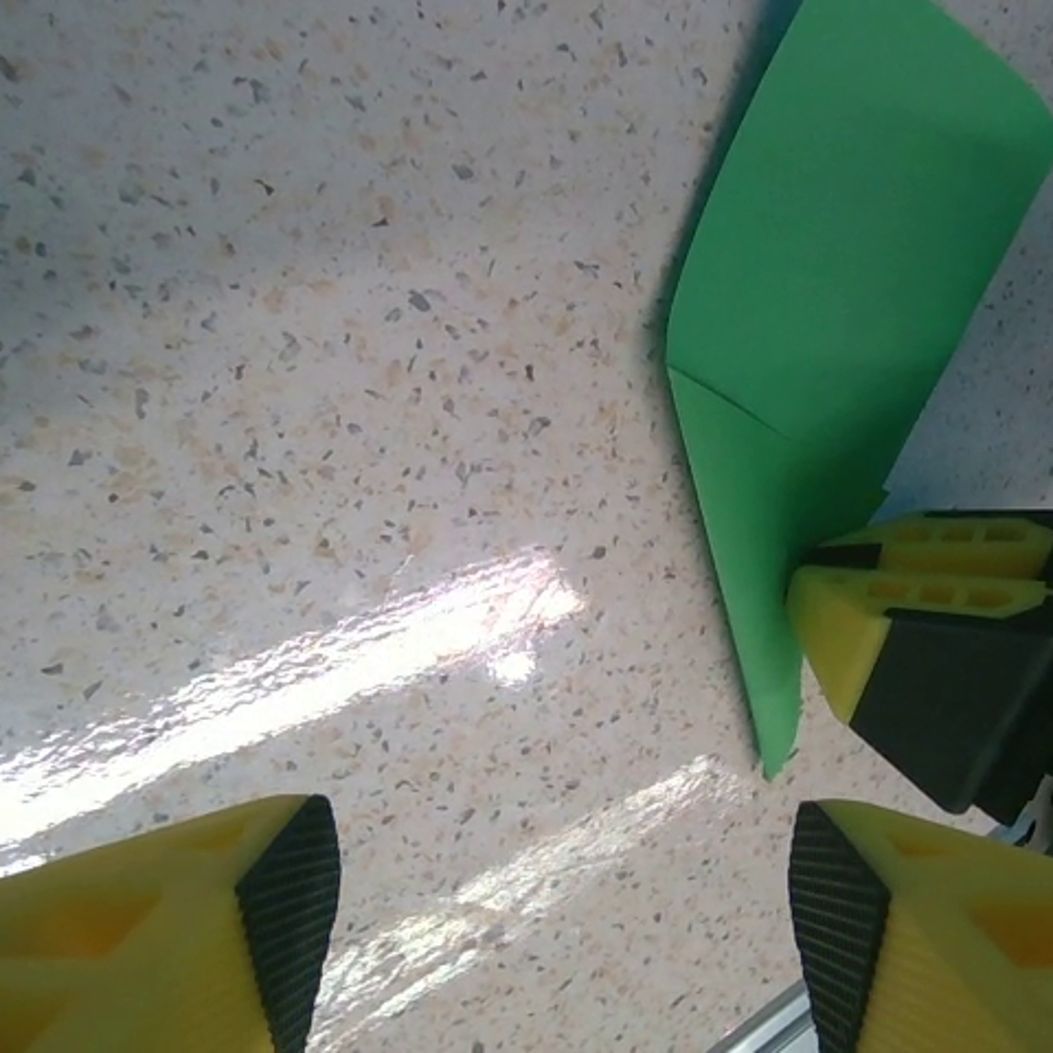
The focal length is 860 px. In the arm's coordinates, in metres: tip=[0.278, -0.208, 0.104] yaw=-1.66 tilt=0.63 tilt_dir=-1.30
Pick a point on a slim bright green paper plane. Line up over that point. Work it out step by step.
Slim bright green paper plane: pixel (893, 152)
Where the gripper would land: (297, 597)
Offset right in the picture: about 0.162 m
Offset up in the picture: about 0.094 m
Picture right, in the arm's axes = (cos(yaw), sin(yaw)) = (cos(-1.66), sin(-1.66)) = (-0.089, -0.996)
Picture up, in the arm's axes = (-sin(yaw), cos(yaw)) = (0.996, -0.089)
Move = offset right * picture right + offset up * picture up = 0.162 * (-0.089, -0.996) + 0.094 * (0.996, -0.089) = (0.079, -0.170) m
Goal = tip + move = (0.278, -0.208) + (0.079, -0.170) = (0.357, -0.378) m
Length of the move = sqrt(0.079^2 + (-0.170)^2) = 0.187 m
Lined up already (within 0.02 m)? 0.187 >= 0.02, so no
